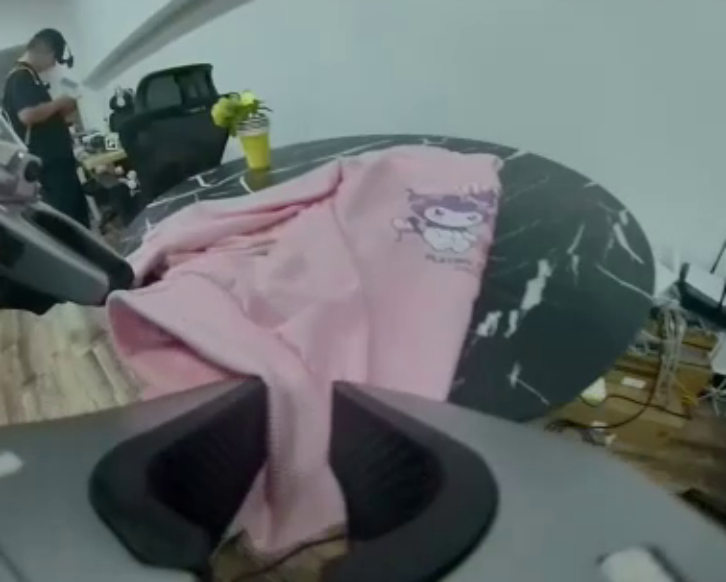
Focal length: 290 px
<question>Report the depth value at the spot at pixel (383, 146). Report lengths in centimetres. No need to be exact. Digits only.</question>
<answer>64</answer>
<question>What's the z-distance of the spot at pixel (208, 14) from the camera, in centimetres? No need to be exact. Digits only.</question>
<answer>97</answer>
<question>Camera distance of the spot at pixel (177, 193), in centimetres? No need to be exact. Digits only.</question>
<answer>46</answer>
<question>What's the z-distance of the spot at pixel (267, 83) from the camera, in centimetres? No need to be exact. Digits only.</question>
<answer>111</answer>
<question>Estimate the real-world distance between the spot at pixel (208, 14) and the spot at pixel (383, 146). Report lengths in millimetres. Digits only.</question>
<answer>1452</answer>
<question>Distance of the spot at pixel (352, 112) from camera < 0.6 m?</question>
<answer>Nope</answer>
